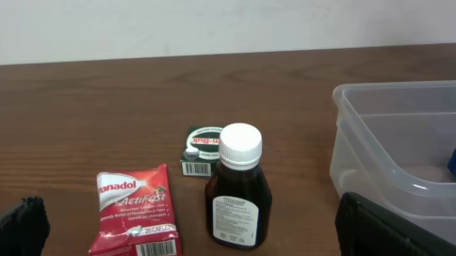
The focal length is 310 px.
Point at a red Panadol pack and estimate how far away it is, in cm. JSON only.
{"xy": [137, 241], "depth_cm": 23.7}
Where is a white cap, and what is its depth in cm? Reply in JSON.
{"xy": [239, 136], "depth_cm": 21.4}
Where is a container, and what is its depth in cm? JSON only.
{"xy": [404, 120], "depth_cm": 30.0}
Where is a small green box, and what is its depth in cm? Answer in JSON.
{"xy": [199, 159], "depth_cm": 32.5}
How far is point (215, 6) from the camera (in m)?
0.57
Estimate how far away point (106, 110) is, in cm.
46.4
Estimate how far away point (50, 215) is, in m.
0.30
